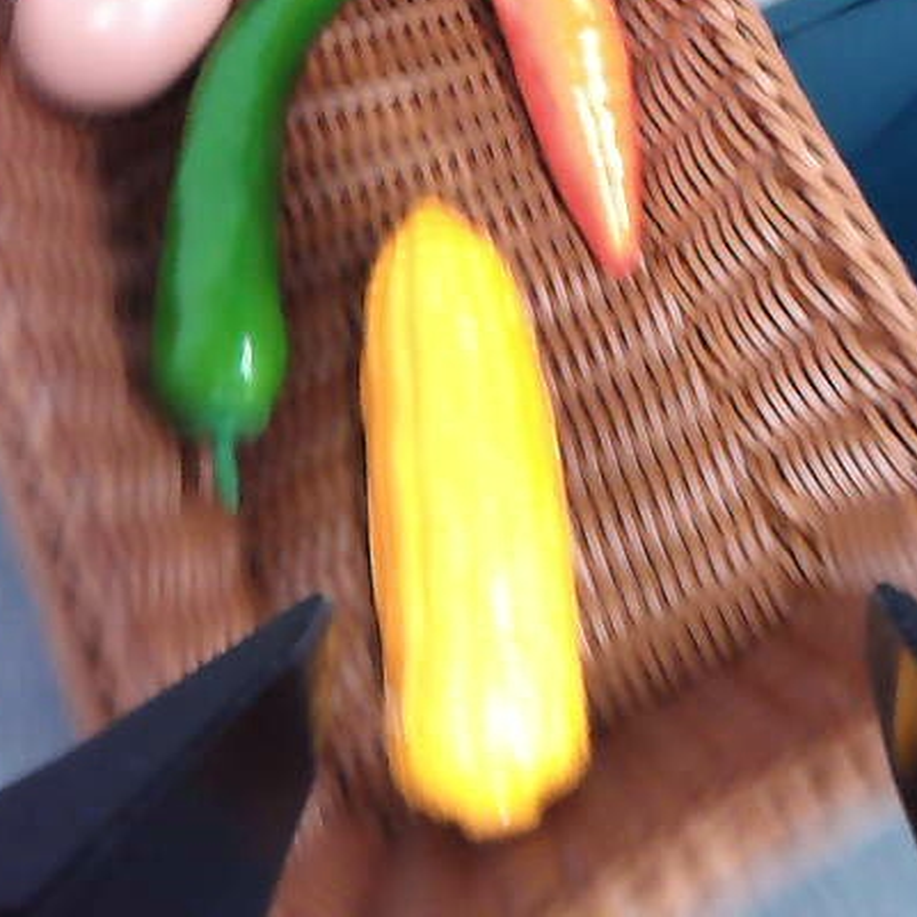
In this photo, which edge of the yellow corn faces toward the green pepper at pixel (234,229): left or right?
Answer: Left
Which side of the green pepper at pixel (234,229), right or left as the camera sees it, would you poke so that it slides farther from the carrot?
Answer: Right
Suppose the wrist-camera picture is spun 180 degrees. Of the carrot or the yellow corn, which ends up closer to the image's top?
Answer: The yellow corn
